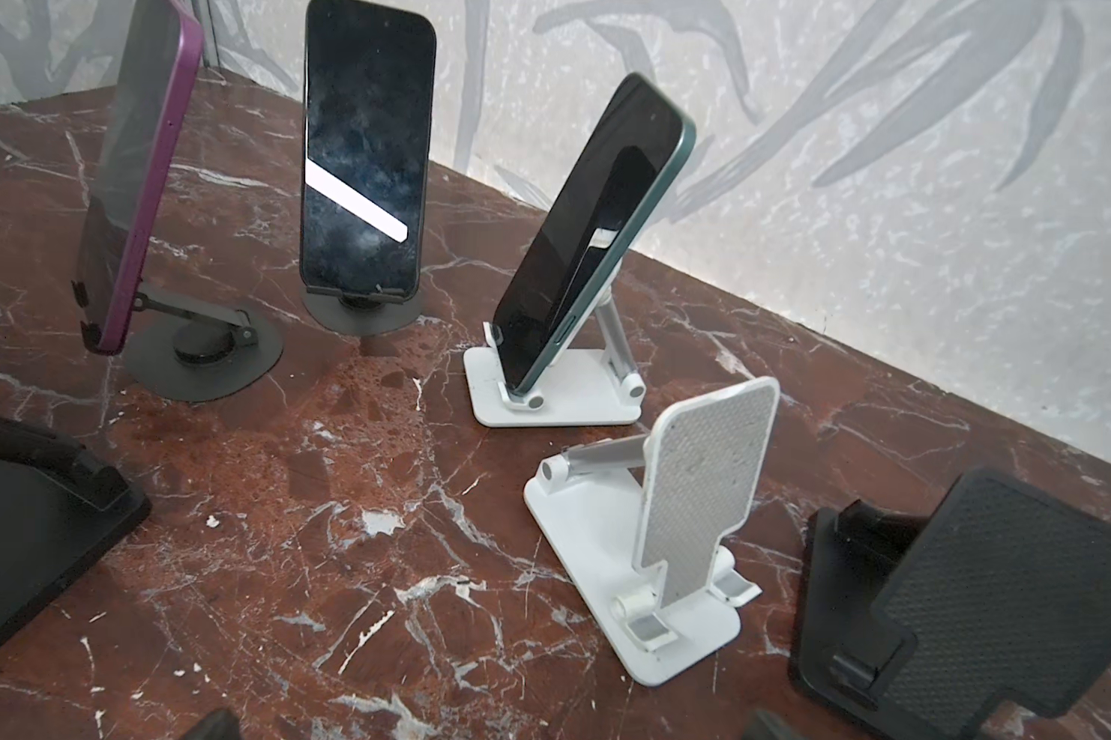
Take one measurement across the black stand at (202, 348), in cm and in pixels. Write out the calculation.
Actual span ≈ 5.4 cm
Opposite edges: (190, 401), (213, 304)
Span in the image = √((213 - 190)² + (401 - 304)²) = 100 px
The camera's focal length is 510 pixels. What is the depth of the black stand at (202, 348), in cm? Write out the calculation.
Distance from the camera = focal length × actual span / span in the image = 510 × 5.4 / 100 = 27.5 cm
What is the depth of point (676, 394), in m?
0.36
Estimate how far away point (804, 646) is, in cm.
23.8
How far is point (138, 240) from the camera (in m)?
0.23
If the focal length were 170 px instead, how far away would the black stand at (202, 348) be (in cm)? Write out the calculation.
Distance from the camera = focal length × actual span / span in the image = 170 × 5.4 / 100 = 9.2 cm
